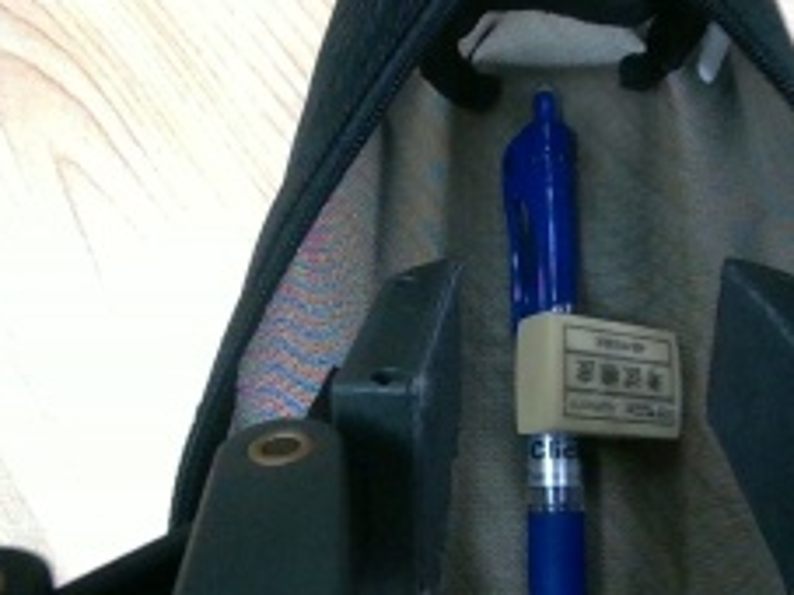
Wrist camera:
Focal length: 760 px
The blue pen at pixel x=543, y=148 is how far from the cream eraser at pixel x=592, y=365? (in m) Around 0.053 m.
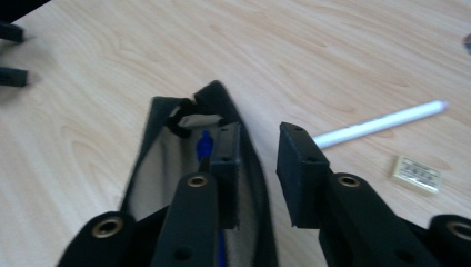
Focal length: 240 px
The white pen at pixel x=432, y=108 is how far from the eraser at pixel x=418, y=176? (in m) Around 0.075 m.
